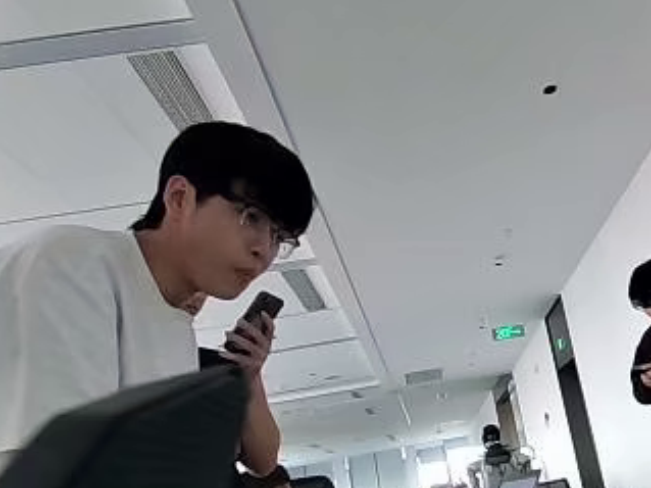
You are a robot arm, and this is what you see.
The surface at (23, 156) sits 2.4 metres from the camera.
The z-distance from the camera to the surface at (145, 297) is 0.9 metres.
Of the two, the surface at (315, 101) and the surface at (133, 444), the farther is the surface at (315, 101).
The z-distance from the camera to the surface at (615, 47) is 2.1 metres.
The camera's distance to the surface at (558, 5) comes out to 2.0 metres.
